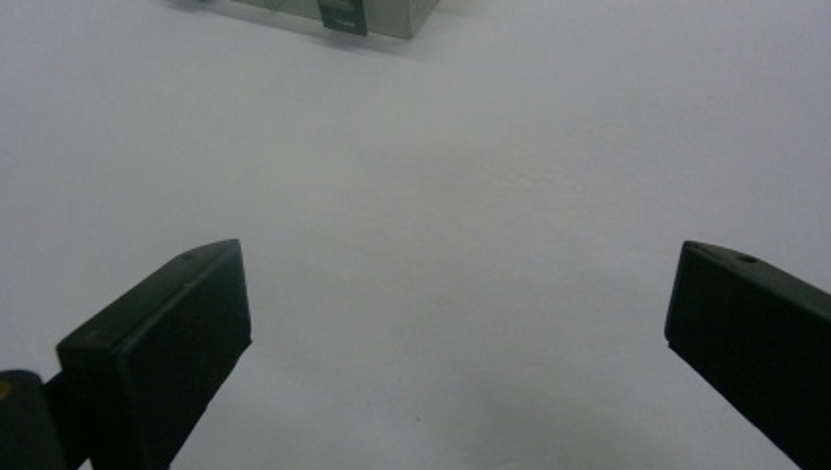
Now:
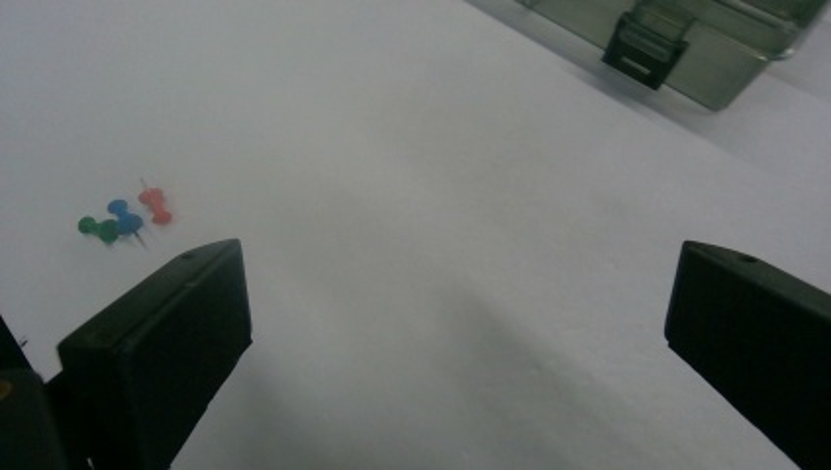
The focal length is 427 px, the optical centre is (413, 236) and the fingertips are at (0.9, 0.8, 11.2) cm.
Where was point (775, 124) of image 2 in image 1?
[449, 39]
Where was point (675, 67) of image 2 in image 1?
[365, 15]
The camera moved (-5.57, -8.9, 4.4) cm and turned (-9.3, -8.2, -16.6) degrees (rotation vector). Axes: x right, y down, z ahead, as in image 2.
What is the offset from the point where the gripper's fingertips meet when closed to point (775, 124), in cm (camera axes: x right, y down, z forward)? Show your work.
In image 1: (449, 39)
Lens distortion: small
Without the rotation = (449, 39) rotated by (9.3, 8.2, 16.6) degrees = (591, -29)
Disparity in x = 591 - 775 = -184 px
Pixels from centre = 591 - 413 = 178 px
Depth = (focal length × move right - pixels from centre × move ahead) / disparity = (427 × (-5.57) - 178 × 4.4) / (-184) = (-2378.39 - 783.2) / (-184) = -3161.59 / (-184) = 17.2 cm
Right of the camera = (x - centre x) × depth / focal length = (775 - 413) × 17.2 / 427 = 14.6 cm
Down from the camera = (y - centre y) × depth / focal length = (124 - 236) × 17.2 / 427 = -4.5 cm
Offset = (right, down, depth) - fingertips = (14.6, -4.5, 17.2) - (0.9, 0.8, 11.2) = (13.7, -5.3, 6.0) cm
Would closing now pinch that exact spot? no
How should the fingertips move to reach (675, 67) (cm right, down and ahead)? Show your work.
In image 1: (365, 15)
Lens distortion: small
Without the rotation = (365, 15) rotated by (9.3, 8.2, 16.6) degrees = (507, -78)
Disparity in x = 507 - 675 = -168 px
Pixels from centre = 507 - 413 = 94 px
Depth = (focal length × move right - pixels from centre × move ahead) / disparity = (427 × (-5.57) - 94 × 4.4) / (-168) = (-2378.39 - 413.6) / (-168) = -2791.99 / (-168) = 16.6 cm
Right of the camera = (x - centre x) × depth / focal length = (675 - 413) × 16.6 / 427 = 10.2 cm
Down from the camera = (y - centre y) × depth / focal length = (67 - 236) × 16.6 / 427 = -6.6 cm
Offset = (right, down, depth) - fingertips = (10.2, -6.6, 16.6) - (0.9, 0.8, 11.2) = (9.3, -7.4, 5.4) cm
Would closing now pinch that exact spot? no
